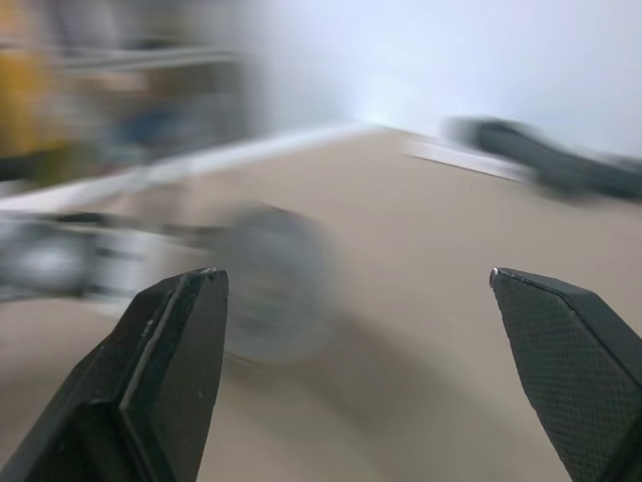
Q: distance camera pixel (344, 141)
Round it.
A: About 78cm
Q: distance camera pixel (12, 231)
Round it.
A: About 24cm
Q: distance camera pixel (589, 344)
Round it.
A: About 7cm
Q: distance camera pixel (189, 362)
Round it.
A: About 7cm
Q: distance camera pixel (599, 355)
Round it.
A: About 6cm
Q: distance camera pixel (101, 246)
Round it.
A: About 24cm
